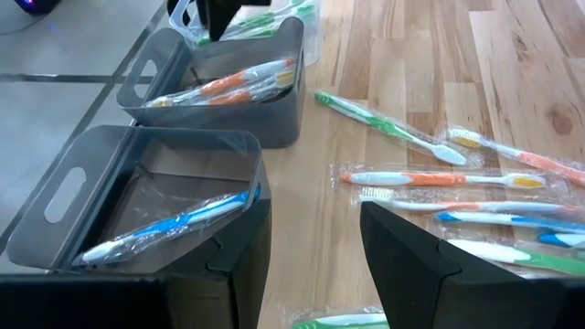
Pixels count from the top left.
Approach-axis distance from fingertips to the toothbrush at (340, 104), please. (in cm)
28.0 centimetres in the pointing direction.
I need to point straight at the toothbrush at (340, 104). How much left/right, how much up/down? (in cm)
Approximately 4.6 centimetres right and 0.2 centimetres up.
